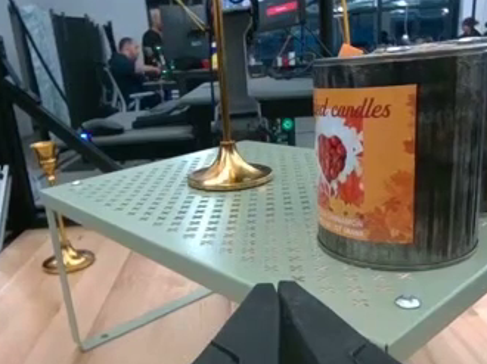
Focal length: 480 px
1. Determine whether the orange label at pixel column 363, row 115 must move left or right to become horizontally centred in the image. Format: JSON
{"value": "left"}
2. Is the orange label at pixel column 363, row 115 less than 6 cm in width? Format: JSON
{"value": true}
